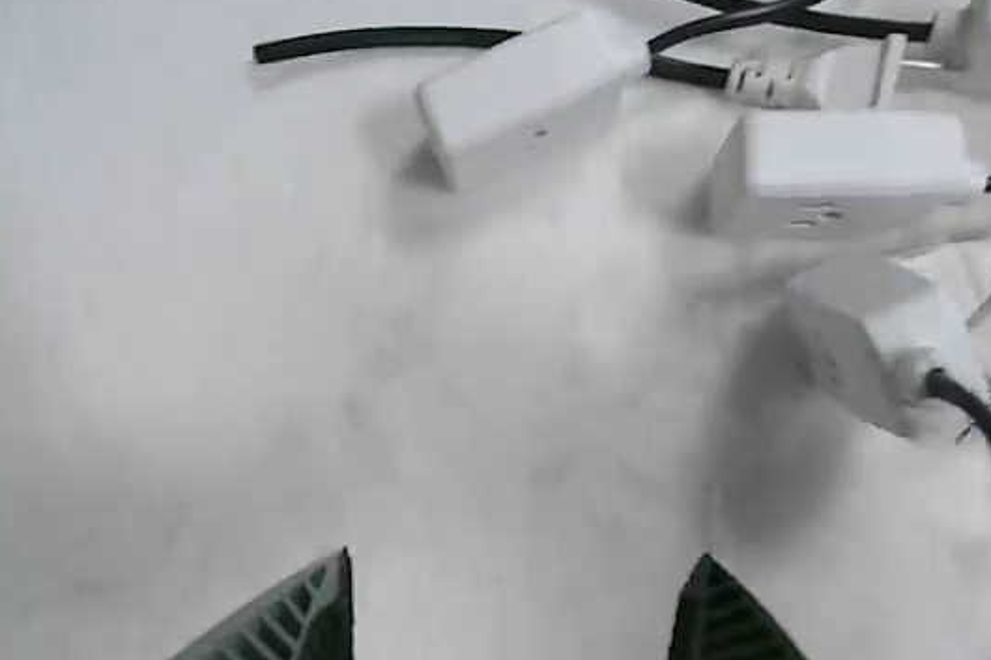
Would you mind estimating how wide the plug located at (545,90) is? Round it.
roughly 1 in
The length of the plug located at (545,90) is what? Round it.
roughly 2 in
Need the closer of the white plastic outlet socket located at (864,315) and the plug located at (545,90) to the camera.
the white plastic outlet socket
